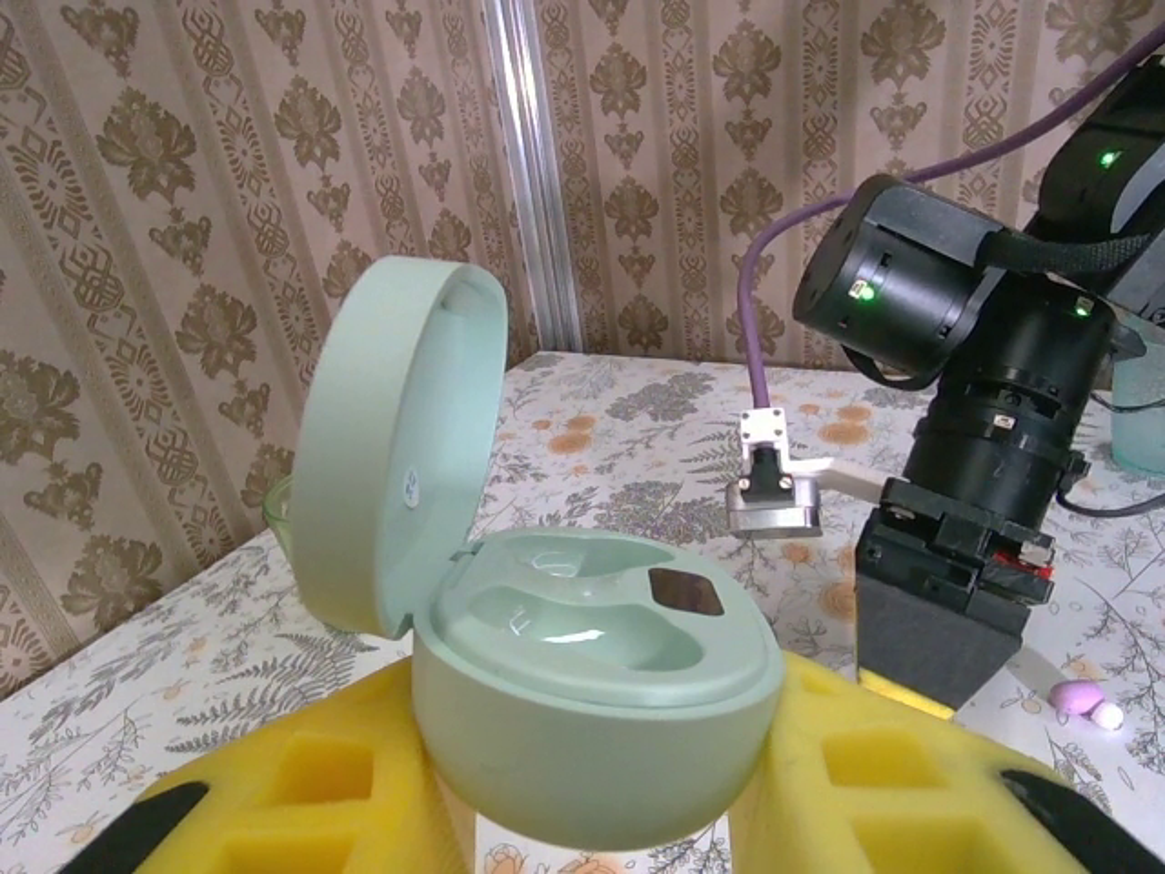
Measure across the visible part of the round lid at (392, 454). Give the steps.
Real size ~ 4.2 cm
Opposite edges: (361, 630), (428, 261)
Size in pixels = sqrt((428 - 361)**2 + (630 - 261)**2) = 375 px
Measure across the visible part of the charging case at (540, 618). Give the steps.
Real size ~ 6.3 cm
Opposite edges: (324, 348), (705, 824)
Size in pixels = sqrt((705 - 324)**2 + (824 - 348)**2) = 610 px
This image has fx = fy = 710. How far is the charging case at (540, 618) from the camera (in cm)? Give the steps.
Depth = focal length * real size / size in pixels = 710 * 6.3 / 610 = 7.3 cm
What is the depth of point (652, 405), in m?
0.702
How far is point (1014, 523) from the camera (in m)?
0.254
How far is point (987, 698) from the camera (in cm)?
34.1
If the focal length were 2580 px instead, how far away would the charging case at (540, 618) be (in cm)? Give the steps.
Depth = focal length * real size / size in pixels = 2580 * 6.3 / 610 = 26.6 cm
